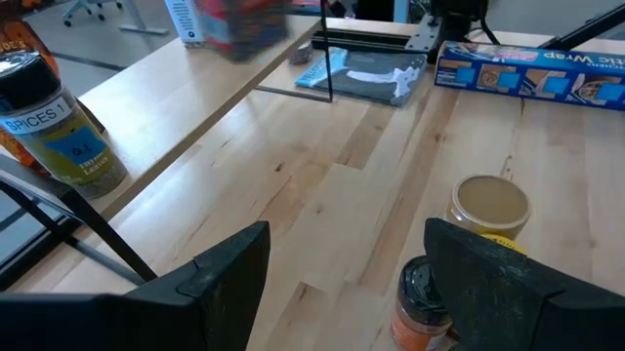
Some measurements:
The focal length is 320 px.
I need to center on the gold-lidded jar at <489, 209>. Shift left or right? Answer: right
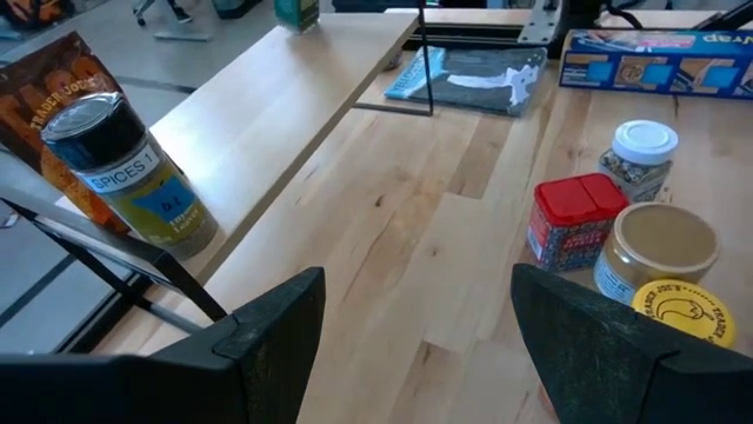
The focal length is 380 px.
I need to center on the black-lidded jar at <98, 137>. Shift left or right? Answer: left
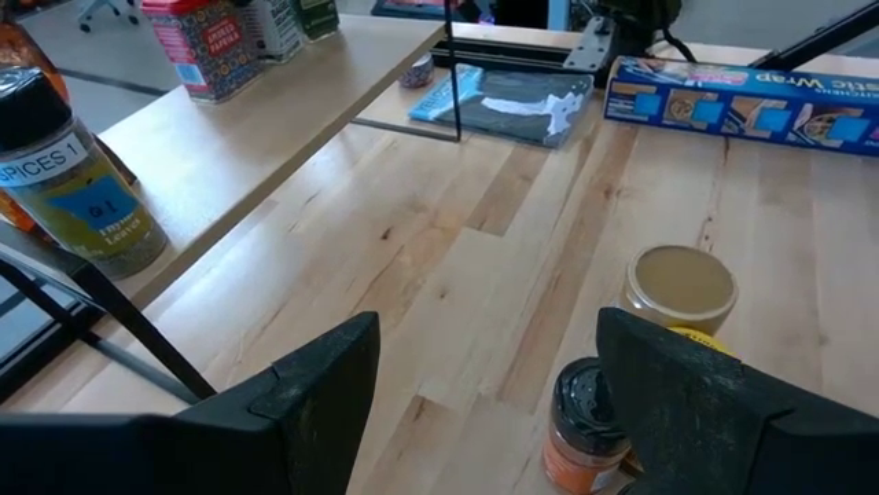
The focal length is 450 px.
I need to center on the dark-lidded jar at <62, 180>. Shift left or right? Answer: left
